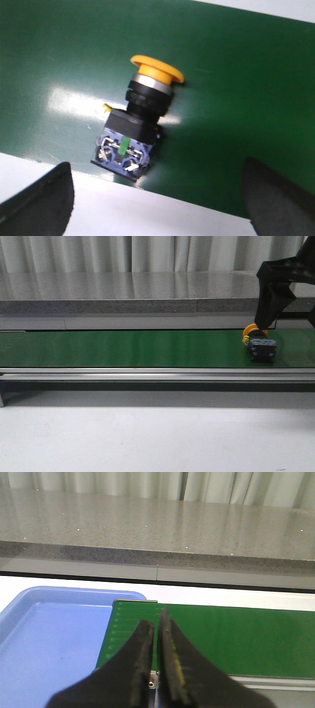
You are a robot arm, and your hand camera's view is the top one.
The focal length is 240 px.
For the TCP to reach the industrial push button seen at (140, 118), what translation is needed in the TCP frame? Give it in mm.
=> 13 to the left, 11 up, 50 forward
